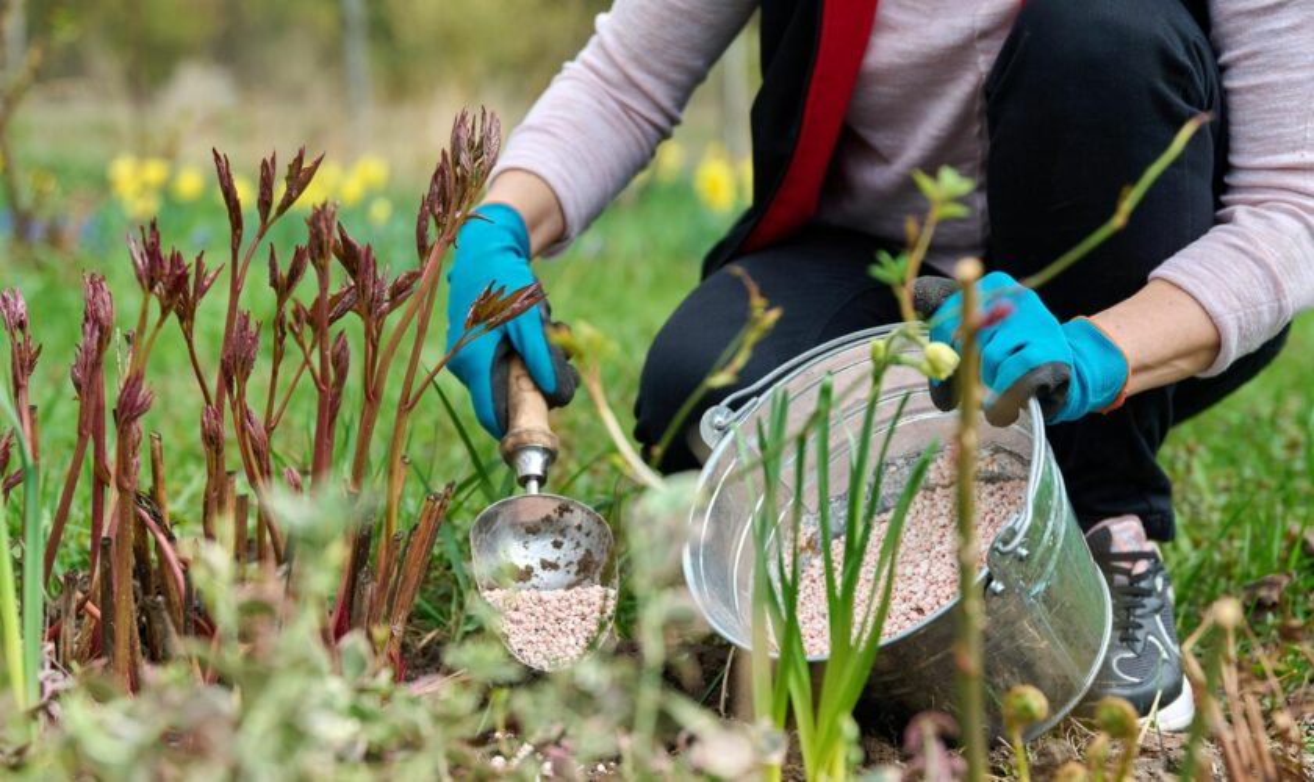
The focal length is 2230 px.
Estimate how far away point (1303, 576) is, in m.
1.844
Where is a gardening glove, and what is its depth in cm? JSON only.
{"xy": [523, 335], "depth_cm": 167.2}
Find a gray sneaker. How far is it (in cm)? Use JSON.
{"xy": [1139, 626], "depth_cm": 167.9}
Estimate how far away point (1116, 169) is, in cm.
168.1
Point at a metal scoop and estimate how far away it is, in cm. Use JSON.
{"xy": [538, 515], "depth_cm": 163.2}
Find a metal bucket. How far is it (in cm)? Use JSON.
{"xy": [1012, 574], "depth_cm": 140.3}
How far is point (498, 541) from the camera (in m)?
1.631
